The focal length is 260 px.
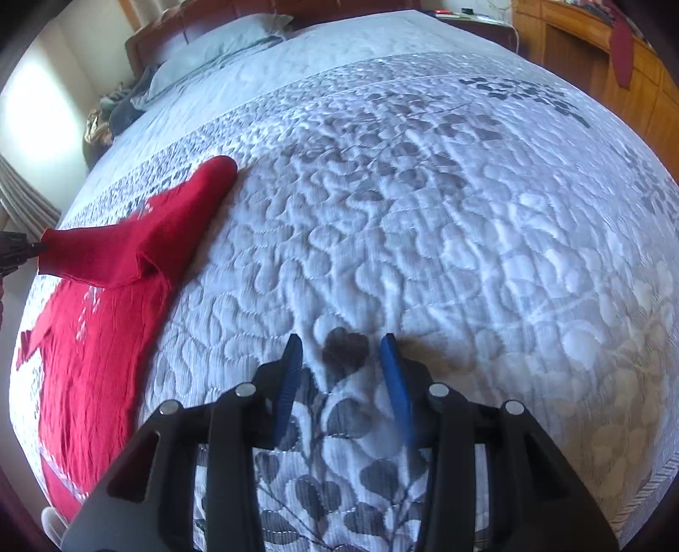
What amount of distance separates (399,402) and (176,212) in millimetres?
240

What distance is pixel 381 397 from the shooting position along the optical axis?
113 millimetres

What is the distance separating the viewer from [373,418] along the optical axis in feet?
0.36

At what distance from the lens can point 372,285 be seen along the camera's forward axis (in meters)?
0.14

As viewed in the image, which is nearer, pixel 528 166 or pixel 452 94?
pixel 528 166

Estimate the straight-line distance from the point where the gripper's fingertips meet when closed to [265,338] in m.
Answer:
0.05

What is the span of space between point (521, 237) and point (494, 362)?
7.6 centimetres

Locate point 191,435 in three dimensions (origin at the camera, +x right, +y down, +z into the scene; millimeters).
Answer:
(-48, 50, 63)

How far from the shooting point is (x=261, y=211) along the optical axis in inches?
7.89

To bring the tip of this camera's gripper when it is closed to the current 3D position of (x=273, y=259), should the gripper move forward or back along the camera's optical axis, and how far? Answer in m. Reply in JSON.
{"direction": "forward", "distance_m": 0.041}

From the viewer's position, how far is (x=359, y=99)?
0.26m

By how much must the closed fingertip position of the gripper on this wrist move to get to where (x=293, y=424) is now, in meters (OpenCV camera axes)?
(-0.025, 0.036, -0.014)

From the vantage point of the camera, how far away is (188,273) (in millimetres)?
196

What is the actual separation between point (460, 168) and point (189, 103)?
2.873 ft

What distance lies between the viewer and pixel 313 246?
165 mm

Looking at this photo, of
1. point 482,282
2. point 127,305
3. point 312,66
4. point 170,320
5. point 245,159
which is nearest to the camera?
point 482,282

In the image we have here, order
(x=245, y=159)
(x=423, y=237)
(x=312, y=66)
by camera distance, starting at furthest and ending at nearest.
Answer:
(x=312, y=66)
(x=245, y=159)
(x=423, y=237)

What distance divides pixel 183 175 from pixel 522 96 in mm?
492

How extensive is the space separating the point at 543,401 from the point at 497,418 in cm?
5.2

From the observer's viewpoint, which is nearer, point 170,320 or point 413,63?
point 170,320

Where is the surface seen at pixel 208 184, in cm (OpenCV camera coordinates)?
(-13.0, -9.4, 22.3)

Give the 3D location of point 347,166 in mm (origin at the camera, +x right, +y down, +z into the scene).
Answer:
(6, -91, 196)

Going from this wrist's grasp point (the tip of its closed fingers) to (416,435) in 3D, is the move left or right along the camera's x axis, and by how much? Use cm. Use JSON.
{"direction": "right", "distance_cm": 2.1}

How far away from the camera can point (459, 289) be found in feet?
0.41

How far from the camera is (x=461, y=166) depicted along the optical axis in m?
0.16

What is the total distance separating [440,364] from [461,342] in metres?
0.01
